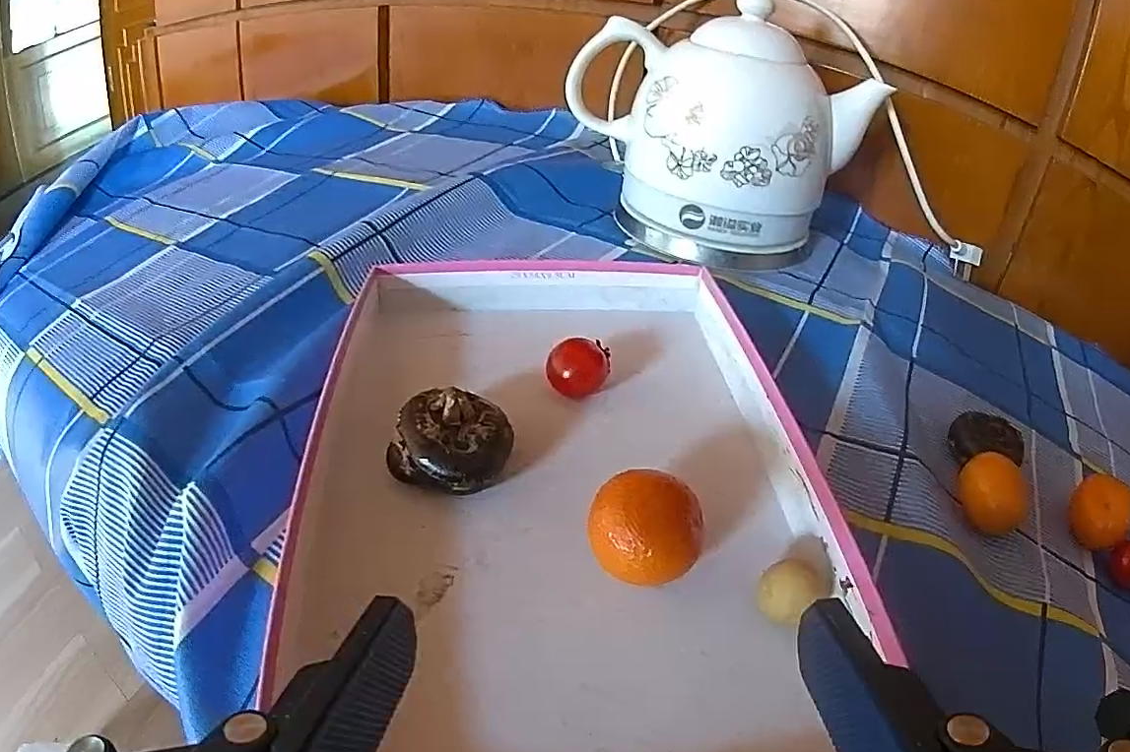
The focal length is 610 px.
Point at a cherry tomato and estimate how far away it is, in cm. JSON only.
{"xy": [575, 364], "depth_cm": 26.9}
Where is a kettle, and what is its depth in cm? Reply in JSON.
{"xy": [735, 133], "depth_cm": 34.2}
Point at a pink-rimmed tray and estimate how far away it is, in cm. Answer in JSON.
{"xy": [598, 751], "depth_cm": 16.4}
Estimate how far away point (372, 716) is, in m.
0.09
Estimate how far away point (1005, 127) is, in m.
0.40
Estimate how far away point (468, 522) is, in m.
0.22
